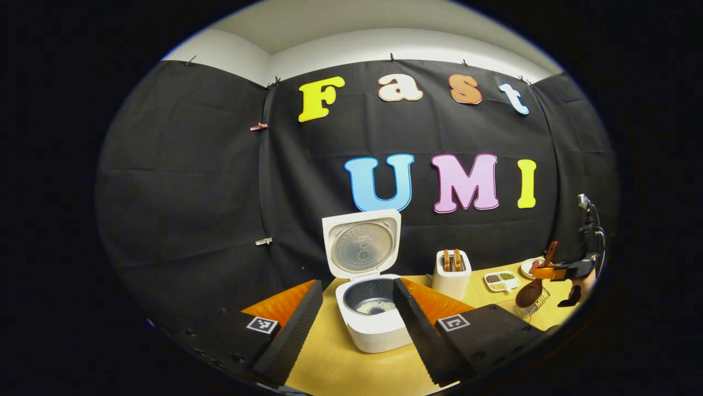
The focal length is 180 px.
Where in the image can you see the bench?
[340, 369]

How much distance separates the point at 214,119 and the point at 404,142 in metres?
0.98

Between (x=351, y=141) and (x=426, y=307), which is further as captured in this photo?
(x=351, y=141)

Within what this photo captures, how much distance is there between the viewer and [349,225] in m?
0.48

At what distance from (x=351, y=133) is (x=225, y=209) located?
2.466 ft

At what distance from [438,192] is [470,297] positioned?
55.1 centimetres

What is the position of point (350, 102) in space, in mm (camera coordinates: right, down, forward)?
(-16, -593, 803)

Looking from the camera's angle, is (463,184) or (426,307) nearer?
(426,307)

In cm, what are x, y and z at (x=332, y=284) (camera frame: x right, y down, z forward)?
(-10.5, 47.2, 77.7)

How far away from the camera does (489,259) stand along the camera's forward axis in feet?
2.27

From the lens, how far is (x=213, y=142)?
620 mm

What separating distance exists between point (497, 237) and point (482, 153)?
49.8 centimetres

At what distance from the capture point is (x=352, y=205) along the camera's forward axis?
2.866 ft

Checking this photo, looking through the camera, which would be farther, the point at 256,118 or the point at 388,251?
the point at 256,118

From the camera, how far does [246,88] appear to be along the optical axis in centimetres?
75.3

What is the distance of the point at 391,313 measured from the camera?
337 millimetres

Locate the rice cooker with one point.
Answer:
[373, 313]

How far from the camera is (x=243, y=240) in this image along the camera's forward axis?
75.6cm

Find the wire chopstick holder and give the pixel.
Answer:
(535,306)

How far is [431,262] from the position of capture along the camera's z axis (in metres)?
0.79
